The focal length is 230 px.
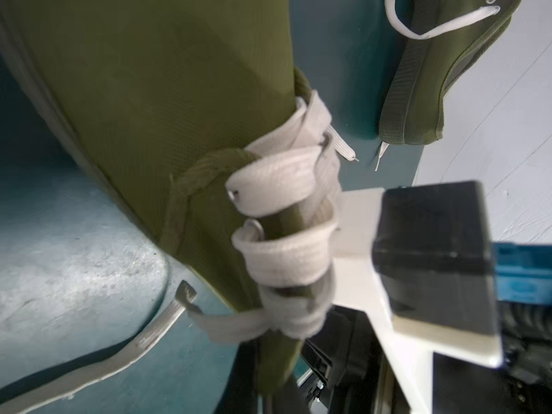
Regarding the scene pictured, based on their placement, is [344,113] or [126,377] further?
[344,113]

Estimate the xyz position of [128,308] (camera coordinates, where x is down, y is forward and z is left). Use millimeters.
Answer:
(55, 129, 86)

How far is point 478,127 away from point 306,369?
0.56 m

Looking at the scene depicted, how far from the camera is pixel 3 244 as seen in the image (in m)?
0.08

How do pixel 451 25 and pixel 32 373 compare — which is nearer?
pixel 32 373

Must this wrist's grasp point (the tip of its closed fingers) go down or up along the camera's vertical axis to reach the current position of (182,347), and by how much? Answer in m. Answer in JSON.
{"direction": "down", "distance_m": 0.051}

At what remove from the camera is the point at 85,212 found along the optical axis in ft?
0.33

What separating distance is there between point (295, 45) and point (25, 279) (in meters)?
0.19

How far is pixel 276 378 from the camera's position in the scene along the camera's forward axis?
2.61 inches

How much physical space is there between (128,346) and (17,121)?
0.409 feet

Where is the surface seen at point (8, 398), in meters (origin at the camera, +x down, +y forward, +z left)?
(0.083, 0.099, 0.124)

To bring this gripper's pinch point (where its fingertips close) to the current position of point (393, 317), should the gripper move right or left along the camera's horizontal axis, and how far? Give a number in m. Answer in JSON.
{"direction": "right", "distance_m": 0.044}

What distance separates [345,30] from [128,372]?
289 millimetres

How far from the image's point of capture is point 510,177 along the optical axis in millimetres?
489

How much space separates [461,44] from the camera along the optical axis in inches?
9.40

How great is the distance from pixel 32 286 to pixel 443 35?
364mm

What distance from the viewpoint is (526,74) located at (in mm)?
460

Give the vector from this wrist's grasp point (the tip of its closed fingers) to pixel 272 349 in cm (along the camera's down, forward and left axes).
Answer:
(-0.5, -2.1, -0.6)

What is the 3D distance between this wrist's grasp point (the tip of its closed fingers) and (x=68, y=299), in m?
0.09

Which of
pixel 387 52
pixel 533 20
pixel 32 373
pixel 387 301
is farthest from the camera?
pixel 533 20

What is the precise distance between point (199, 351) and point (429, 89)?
32.4 cm

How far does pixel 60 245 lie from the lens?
96 millimetres

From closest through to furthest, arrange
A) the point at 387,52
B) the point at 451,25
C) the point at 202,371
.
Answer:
1. the point at 202,371
2. the point at 451,25
3. the point at 387,52

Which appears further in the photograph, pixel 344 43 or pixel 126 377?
pixel 344 43

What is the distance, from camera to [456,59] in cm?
24.4

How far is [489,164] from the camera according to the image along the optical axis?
1.658 ft

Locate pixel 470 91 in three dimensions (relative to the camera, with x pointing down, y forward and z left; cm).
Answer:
(-22.5, 50.7, -40.1)
